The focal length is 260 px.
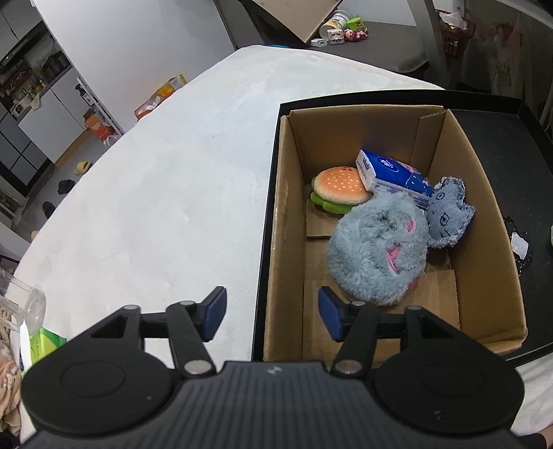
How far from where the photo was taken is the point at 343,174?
9.08 inches

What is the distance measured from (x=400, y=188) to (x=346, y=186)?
0.049 metres

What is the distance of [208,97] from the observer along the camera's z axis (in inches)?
19.38

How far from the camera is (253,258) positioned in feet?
0.853

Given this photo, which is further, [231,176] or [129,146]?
[129,146]

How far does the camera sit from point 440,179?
20.9cm

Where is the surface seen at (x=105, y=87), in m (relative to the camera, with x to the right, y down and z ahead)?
(-0.924, -0.795, 1.031)

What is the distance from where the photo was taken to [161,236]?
317mm

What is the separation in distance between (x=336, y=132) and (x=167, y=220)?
24.3 cm

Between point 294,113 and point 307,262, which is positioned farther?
point 307,262

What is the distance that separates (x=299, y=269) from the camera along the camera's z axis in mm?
204

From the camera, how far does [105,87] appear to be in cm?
103.1

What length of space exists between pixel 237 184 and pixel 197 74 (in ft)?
4.690

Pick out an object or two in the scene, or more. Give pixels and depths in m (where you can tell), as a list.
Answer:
- cardboard box (484, 214): 0.135 m
- white cloth (156, 190): 0.375 m
- blue tissue pack (391, 172): 0.198 m
- clear bottle (24, 304)
- green pack (43, 345)
- denim cat (448, 215): 0.161 m

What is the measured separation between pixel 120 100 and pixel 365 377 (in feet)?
5.255

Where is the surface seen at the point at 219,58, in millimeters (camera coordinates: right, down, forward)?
(-346, -1114, 1361)

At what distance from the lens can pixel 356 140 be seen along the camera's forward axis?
0.221m
